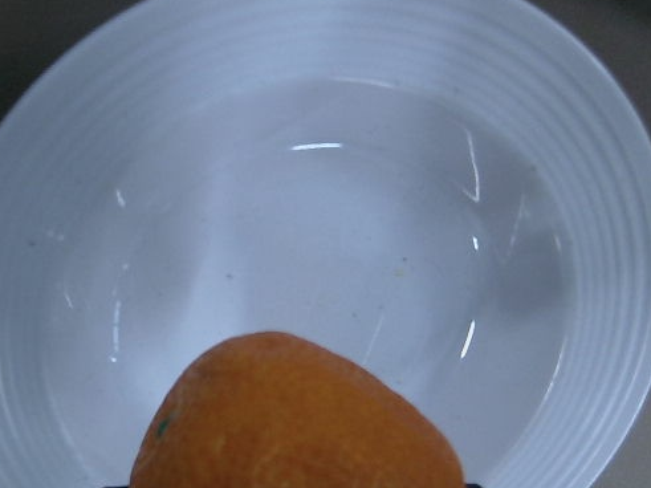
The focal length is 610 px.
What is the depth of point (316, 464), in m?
0.126
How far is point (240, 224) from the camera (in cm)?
19.1
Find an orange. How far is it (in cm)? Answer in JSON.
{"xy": [293, 486], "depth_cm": 12.4}
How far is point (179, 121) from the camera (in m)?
0.163
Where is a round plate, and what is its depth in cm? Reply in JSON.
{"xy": [379, 165], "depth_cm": 18.3}
